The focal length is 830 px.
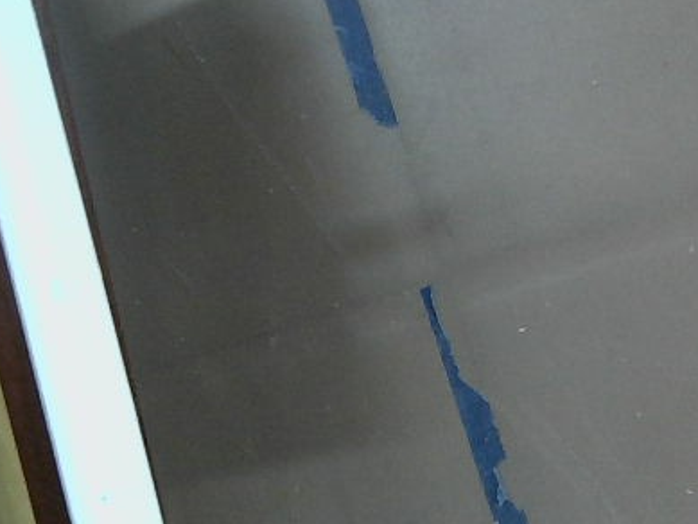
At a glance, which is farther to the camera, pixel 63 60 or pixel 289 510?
pixel 63 60

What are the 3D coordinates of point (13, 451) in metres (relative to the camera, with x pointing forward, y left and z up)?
(0.163, 0.067, -0.038)

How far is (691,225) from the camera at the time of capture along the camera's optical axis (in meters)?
0.241

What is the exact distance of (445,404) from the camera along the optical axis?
0.867 feet

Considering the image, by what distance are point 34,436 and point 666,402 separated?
0.576 ft

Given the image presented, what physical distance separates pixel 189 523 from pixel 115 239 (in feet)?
0.346

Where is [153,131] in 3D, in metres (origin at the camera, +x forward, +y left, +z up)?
(0.292, 0.069, 0.046)

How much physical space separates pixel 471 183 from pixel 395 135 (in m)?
0.029

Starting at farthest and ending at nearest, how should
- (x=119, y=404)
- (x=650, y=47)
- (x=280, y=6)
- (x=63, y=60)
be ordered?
(x=63, y=60), (x=280, y=6), (x=650, y=47), (x=119, y=404)

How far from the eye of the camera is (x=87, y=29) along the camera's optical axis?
0.298 metres

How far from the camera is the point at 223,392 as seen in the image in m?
0.287

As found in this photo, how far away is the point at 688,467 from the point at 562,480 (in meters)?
0.036

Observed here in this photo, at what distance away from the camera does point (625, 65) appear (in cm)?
24.6

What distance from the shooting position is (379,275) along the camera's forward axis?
0.883ft

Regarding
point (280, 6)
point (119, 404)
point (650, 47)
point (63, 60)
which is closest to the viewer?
point (119, 404)

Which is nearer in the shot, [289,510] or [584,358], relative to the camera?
[584,358]

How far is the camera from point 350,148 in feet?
0.889

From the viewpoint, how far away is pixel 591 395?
0.823ft

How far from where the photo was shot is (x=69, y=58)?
11.85 inches

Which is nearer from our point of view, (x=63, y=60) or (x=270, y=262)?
(x=270, y=262)

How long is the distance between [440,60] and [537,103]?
0.108 ft

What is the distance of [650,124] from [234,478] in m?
0.177

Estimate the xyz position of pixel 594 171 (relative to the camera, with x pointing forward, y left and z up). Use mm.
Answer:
(249, -73, 27)
